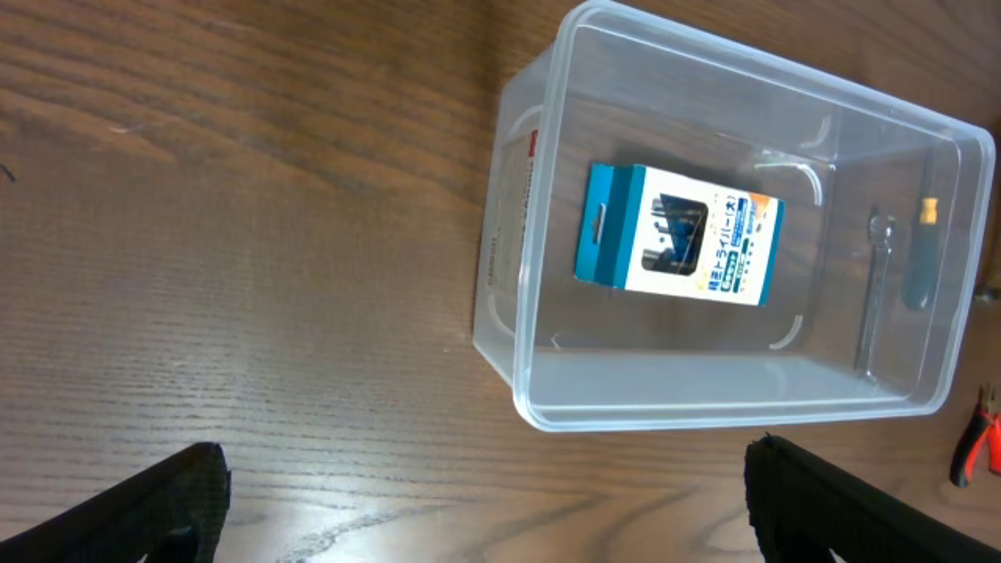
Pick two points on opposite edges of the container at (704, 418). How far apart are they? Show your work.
Actual span ≈ 31.9 cm
Edge pixels: (486, 200), (973, 284)
Span in the image = √((973 − 486)² + (284 − 200)²) = 494 px
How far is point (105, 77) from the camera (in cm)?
22.8
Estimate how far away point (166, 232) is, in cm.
24.4
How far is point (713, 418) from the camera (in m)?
0.271
